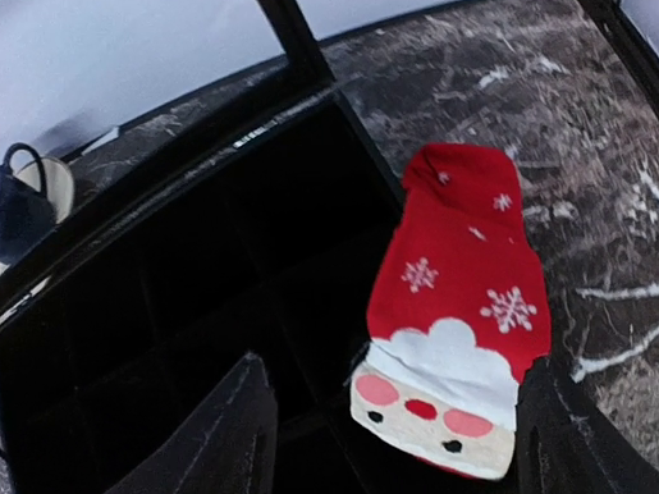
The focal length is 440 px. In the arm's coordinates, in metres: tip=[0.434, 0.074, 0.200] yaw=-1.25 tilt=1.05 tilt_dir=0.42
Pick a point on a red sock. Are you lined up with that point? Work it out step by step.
Red sock: at (458, 306)
Spot straight below the gripper: (439, 402)
Offset right in the image ≈ 0.010 m
Offset up in the image ≈ 0.041 m
Image right, in the arm's axes = (cos(yaw), sin(yaw)) = (cos(-1.25), sin(-1.25)) = (0.315, -0.949)
Image up, in the arm's axes = (-sin(yaw), cos(yaw)) = (0.949, 0.315)
Move = offset right * image right + offset up * image up = 0.010 * (0.315, -0.949) + 0.041 * (0.949, 0.315) = (0.042, 0.003) m
Goal = tip + move = (0.434, 0.074) + (0.042, 0.003) = (0.476, 0.077) m
Distance to move = sqrt(0.042^2 + 0.003^2) = 0.042 m
Lined up (within 0.02 m)? 0.042 >= 0.02, so no
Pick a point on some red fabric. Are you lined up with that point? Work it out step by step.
Red fabric: at (461, 225)
Spot straight below the gripper: (439, 402)
Offset right in the image ≈ 0.013 m
Offset up in the image ≈ 0.082 m
Image right, in the arm's axes = (cos(yaw), sin(yaw)) = (cos(-1.25), sin(-1.25)) = (0.315, -0.949)
Image up, in the arm's axes = (-sin(yaw), cos(yaw)) = (0.949, 0.315)
Move = offset right * image right + offset up * image up = 0.013 * (0.315, -0.949) + 0.082 * (0.949, 0.315) = (0.082, 0.013) m
Goal = tip + move = (0.434, 0.074) + (0.082, 0.013) = (0.516, 0.087) m
Distance to move = sqrt(0.082^2 + 0.013^2) = 0.083 m
Lined up (within 0.02 m)? 0.083 >= 0.02, so no
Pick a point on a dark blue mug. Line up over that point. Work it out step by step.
Dark blue mug: at (23, 210)
Spot straight below the gripper: (439, 402)
Offset right in the image ≈ -0.385 m
Offset up in the image ≈ 0.139 m
Image right, in the arm's axes = (cos(yaw), sin(yaw)) = (cos(-1.25), sin(-1.25)) = (0.315, -0.949)
Image up, in the arm's axes = (-sin(yaw), cos(yaw)) = (0.949, 0.315)
Move = offset right * image right + offset up * image up = -0.385 * (0.315, -0.949) + 0.139 * (0.949, 0.315) = (0.011, 0.409) m
Goal = tip + move = (0.434, 0.074) + (0.011, 0.409) = (0.445, 0.483) m
Distance to move = sqrt(0.011^2 + 0.409^2) = 0.409 m
Lined up before the move (within 0.02 m)? 0.409 >= 0.02, so no
